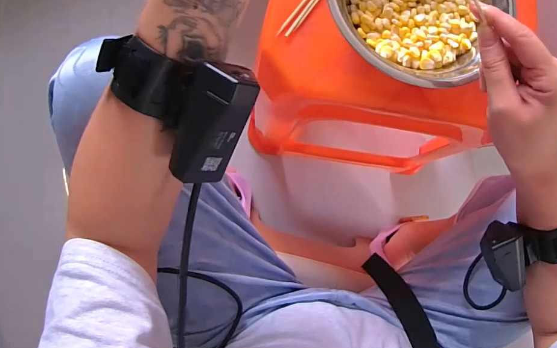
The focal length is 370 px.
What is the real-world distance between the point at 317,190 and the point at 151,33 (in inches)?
25.10

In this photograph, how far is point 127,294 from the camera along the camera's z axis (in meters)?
0.21

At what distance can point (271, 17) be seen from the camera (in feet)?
1.06

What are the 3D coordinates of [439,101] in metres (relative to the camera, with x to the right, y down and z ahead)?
(0.147, -0.065, 0.312)

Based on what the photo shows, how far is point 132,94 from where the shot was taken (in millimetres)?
196

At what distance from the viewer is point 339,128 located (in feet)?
2.56

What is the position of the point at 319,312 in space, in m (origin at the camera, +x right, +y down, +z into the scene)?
(0.039, 0.152, 0.386)

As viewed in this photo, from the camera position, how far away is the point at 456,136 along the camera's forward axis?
15.03 inches

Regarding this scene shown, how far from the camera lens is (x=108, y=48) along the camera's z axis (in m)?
0.20

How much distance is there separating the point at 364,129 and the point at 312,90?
0.48m

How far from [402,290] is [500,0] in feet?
1.15

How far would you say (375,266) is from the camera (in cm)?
51.1

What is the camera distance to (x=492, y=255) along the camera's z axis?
265 millimetres

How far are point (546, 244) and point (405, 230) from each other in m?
0.41

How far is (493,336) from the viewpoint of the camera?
349 mm

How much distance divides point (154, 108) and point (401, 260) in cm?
51.9

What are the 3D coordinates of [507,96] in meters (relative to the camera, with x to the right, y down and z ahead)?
(0.147, -0.048, 0.203)
